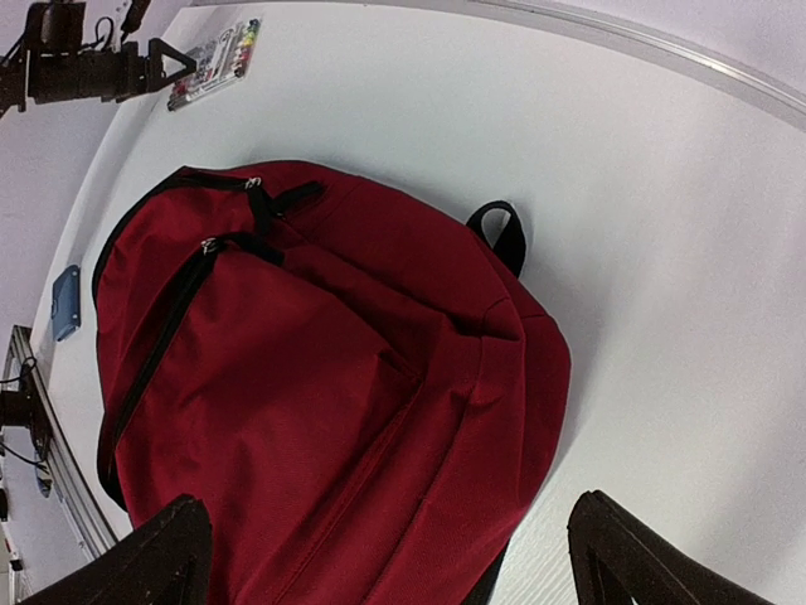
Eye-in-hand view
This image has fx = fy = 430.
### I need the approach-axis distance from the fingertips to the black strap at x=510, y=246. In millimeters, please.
194

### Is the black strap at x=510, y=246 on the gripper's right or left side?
right

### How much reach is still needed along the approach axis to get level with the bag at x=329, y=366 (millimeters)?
92

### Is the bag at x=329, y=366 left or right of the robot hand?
left

